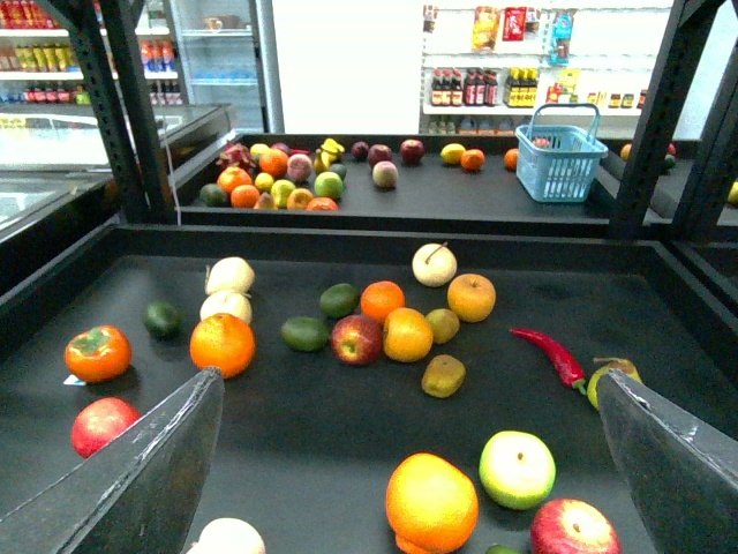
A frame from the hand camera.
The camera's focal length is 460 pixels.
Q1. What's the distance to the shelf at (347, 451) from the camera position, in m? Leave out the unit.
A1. 0.598

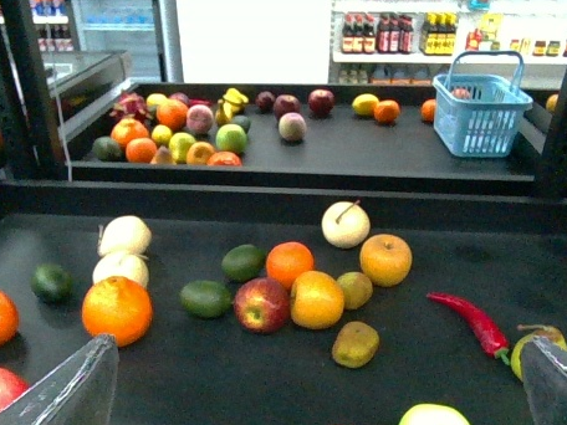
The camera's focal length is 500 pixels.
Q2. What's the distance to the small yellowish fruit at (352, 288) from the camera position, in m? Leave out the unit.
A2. 0.774

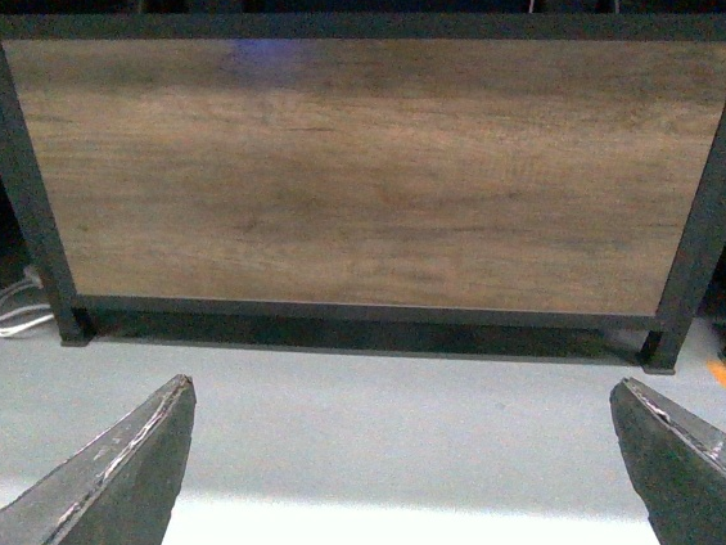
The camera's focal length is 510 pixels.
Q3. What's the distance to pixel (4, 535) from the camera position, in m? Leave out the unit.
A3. 0.060

